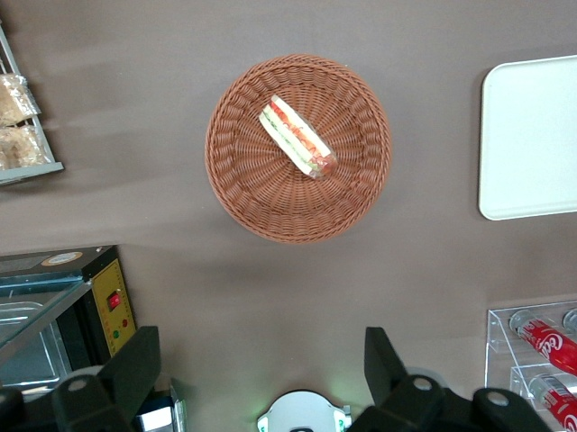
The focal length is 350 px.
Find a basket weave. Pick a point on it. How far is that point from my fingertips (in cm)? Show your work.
Where the fingertips would meet: at (265, 332), depth ~ 16.3 cm
Basket weave: at (285, 206), depth ~ 61.8 cm
Forward = object depth - fingertip depth = 61.8 - 16.3 = 45.5 cm
Right of the fingertips ~ 0.2 cm
Down from the fingertips ~ -7.7 cm
Straight-line distance = sqrt(forward**2 + right**2 + down**2) = sqrt(45.5**2 + 0.2**2 + (-7.7)**2) = 46.1 cm
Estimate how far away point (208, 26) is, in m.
0.555
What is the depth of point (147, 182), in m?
0.616
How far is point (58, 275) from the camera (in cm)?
52.8
